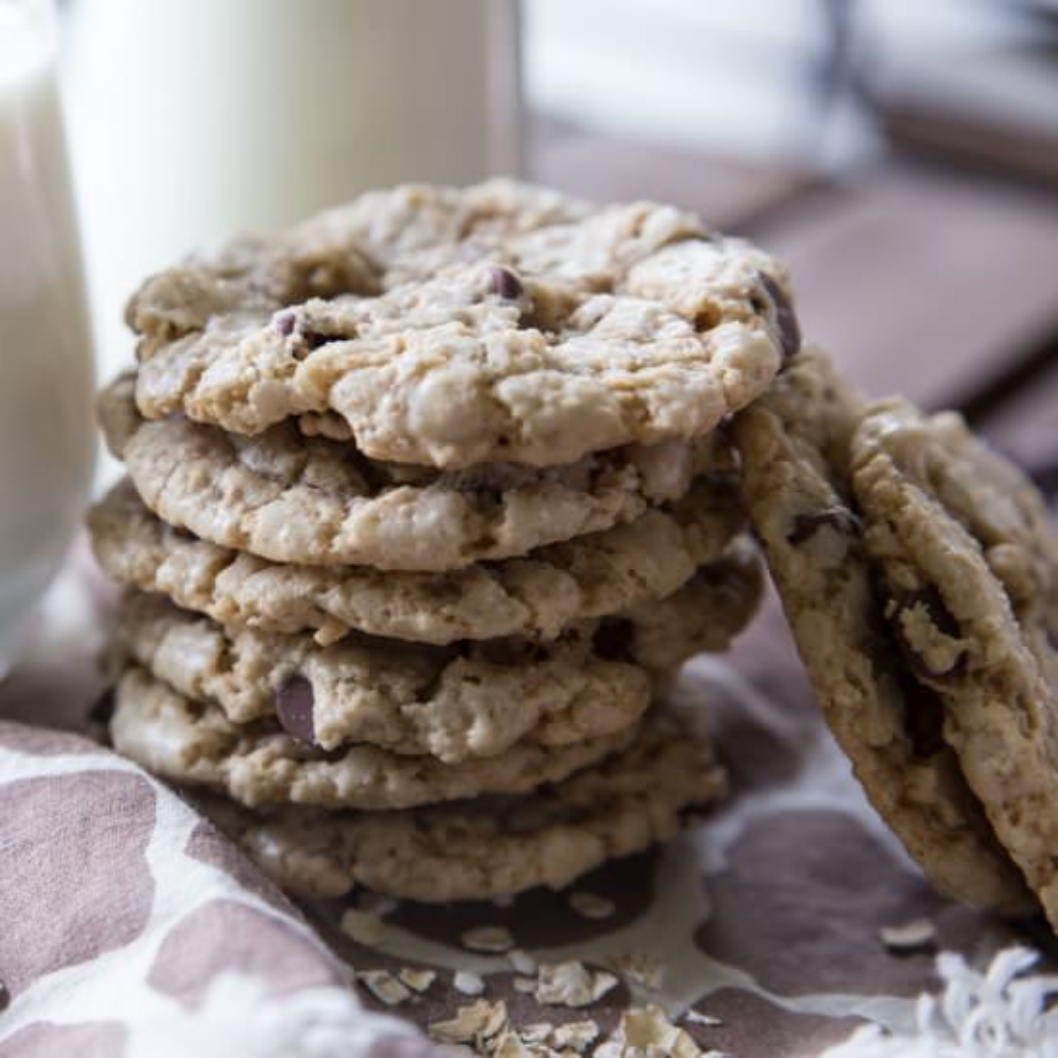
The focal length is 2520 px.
Input: please estimate depth for the chocolate chip near <933, 618>
A. 0.136 m B. 0.297 m
Output: B. 0.297 m
Input: So how far away from us is the cookie near <470, 327> in this picture?
A. 0.433 m B. 0.201 m C. 0.295 m D. 0.635 m
Output: C. 0.295 m
Input: Along the viewing direction, how far away is the spot at <643, 539>?
A. 0.151 m B. 0.301 m C. 0.598 m
Output: B. 0.301 m
Input: How far is the chocolate chip near <933, 618> from the spot at <893, 485>?
A. 0.018 m B. 0.056 m C. 0.032 m
Output: A. 0.018 m
Input: Say the depth of the spot at <893, 485>.
A. 0.177 m B. 0.305 m C. 0.526 m
Output: B. 0.305 m
Input: Estimate the distance from the camera to the spot at <416, 466>.
A. 1.378 m B. 0.820 m C. 0.291 m D. 0.488 m
Output: C. 0.291 m
Input: Camera distance of the spot at <291, 560>?
A. 0.169 m B. 0.287 m
Output: B. 0.287 m
